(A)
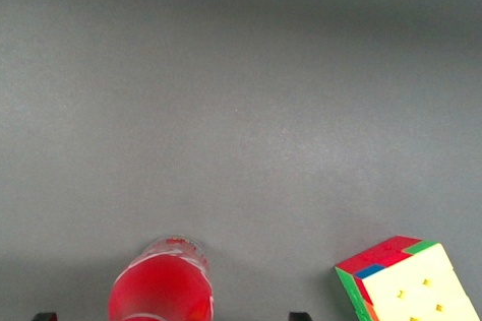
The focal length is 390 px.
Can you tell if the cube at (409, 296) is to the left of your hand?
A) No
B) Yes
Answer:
A
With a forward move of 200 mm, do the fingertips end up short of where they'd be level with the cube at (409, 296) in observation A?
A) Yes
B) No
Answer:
B
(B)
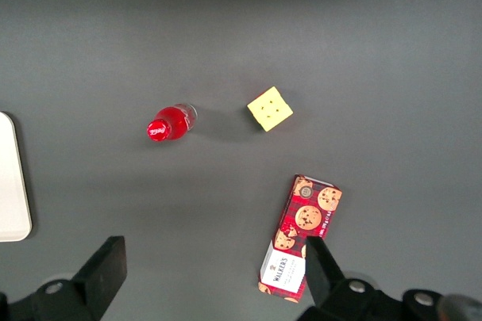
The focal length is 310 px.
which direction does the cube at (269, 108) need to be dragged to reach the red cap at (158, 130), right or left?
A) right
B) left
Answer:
B
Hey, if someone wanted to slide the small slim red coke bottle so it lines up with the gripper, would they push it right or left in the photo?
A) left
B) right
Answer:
B
